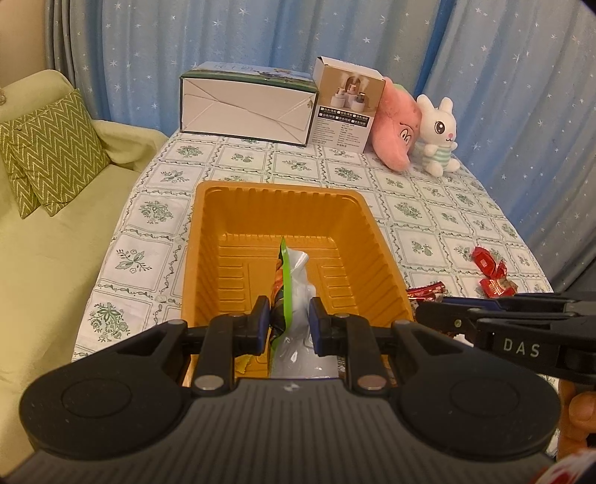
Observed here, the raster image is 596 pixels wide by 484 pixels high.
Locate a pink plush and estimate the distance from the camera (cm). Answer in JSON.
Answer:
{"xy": [394, 133], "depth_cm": 56.4}

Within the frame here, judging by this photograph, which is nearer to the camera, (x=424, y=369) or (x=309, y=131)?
(x=424, y=369)

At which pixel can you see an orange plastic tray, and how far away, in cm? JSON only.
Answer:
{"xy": [282, 197], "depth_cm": 34.6}

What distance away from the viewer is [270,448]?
0.04m

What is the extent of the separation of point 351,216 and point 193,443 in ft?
1.14

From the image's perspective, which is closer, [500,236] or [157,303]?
[157,303]

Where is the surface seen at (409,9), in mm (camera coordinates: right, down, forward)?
(314, -598, 502)

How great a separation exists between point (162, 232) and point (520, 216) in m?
1.30

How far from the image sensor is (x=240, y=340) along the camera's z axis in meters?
0.09

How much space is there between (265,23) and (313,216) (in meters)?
0.70

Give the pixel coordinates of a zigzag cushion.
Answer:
(48, 156)

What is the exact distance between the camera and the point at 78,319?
574 millimetres

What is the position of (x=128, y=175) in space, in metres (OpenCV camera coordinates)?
(-0.633, -0.236, 0.936)

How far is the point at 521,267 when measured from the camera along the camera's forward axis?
1.419ft

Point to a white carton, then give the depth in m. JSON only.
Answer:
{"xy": [245, 105], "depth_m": 0.508}

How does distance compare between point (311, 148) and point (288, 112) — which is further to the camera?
point (311, 148)

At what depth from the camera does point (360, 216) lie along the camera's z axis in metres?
0.35

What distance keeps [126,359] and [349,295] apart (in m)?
0.29

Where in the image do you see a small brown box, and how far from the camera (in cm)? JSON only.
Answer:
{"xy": [346, 104], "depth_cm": 52.7}

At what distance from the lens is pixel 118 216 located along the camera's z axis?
78.8 cm

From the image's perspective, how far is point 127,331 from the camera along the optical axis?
0.24m

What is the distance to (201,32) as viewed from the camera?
70.8cm

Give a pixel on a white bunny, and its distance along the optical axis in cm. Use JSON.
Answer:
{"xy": [435, 137], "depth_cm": 54.6}
